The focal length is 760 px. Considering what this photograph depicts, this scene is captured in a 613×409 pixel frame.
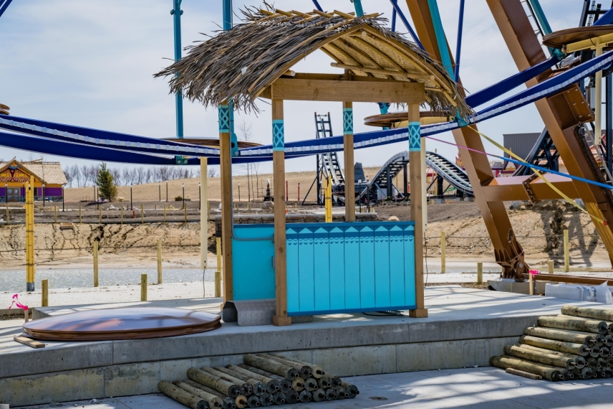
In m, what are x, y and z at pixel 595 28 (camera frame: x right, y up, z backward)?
(4.18, 2.54, -11.03)

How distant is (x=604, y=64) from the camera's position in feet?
39.1

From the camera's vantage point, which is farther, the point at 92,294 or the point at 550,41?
the point at 92,294

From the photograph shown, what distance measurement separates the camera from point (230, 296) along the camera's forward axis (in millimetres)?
9971

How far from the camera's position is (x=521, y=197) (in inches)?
561

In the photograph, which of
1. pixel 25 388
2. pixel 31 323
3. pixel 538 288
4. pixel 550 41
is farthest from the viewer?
pixel 538 288

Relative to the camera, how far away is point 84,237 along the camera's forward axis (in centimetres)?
3929

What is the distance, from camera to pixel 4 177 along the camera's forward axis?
63572mm

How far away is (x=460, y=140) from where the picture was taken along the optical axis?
14.9 metres

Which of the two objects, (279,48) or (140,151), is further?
(140,151)

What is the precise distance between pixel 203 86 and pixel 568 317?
5.59m

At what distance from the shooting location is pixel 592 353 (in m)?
9.04

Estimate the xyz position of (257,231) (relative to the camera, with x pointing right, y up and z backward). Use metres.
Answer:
(-0.64, -0.35, -9.92)

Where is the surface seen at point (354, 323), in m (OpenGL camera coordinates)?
(0.59, -1.47, -9.31)

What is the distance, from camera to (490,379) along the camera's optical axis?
8853 millimetres

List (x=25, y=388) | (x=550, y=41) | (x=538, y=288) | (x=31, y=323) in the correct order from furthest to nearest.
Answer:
(x=538, y=288)
(x=550, y=41)
(x=31, y=323)
(x=25, y=388)

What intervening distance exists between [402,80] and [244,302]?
12.1ft

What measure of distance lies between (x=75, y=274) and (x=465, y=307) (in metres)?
21.4

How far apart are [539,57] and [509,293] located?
421 centimetres

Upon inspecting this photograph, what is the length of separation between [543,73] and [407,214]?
102ft

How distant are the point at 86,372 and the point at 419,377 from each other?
3811 mm

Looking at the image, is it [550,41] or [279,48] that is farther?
[550,41]

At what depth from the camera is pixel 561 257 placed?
31.8 m
